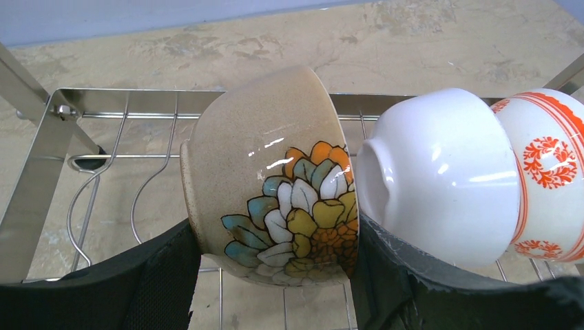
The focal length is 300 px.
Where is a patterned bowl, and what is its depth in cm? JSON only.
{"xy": [540, 115], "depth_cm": 16.1}
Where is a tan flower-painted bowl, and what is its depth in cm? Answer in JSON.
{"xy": [266, 171], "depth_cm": 10.3}
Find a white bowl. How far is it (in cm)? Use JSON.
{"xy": [436, 177], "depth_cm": 13.9}
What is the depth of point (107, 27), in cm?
35.3
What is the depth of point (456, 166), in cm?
13.7
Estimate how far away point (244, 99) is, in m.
0.113
